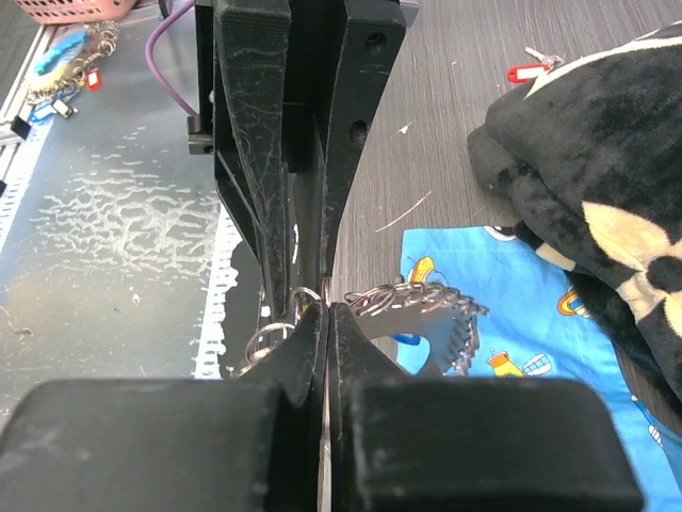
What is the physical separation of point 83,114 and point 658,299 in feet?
2.557

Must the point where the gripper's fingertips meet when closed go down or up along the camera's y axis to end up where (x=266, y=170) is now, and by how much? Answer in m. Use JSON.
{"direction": "up", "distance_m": 0.051}

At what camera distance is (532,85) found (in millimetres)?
356

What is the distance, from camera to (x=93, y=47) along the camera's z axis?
2.382 ft

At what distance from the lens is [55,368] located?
0.481m

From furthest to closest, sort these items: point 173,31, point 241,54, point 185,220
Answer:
point 173,31
point 185,220
point 241,54

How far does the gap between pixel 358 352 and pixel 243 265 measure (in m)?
0.403

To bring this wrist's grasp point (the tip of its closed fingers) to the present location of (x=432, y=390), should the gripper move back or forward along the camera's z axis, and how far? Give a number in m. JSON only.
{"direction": "back", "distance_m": 0.115}

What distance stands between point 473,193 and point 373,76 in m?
0.341

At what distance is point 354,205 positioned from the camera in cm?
48.8

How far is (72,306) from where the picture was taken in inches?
20.18

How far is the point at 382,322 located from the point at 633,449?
264mm

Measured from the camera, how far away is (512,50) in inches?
20.95

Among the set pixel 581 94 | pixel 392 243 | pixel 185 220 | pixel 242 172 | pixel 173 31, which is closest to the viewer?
pixel 242 172

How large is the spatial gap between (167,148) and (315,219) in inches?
19.49

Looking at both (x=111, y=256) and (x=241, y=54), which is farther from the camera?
(x=111, y=256)

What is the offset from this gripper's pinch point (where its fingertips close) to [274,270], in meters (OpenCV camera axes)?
(-0.022, -0.014, 0.020)

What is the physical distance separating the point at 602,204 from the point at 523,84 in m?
0.137

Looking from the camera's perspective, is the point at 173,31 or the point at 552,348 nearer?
the point at 552,348

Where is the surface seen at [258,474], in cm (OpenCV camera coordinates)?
(-0.7, 1.9, 3.7)

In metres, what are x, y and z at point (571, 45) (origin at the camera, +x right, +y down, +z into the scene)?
(0.294, -0.268, 0.515)

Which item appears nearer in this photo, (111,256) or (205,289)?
(205,289)

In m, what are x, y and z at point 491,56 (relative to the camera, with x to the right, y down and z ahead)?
(0.202, -0.264, 0.535)

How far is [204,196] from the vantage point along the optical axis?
540 millimetres

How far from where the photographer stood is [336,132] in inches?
6.20

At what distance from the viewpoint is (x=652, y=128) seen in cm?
26.7

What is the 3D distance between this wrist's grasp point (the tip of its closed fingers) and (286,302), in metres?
0.031
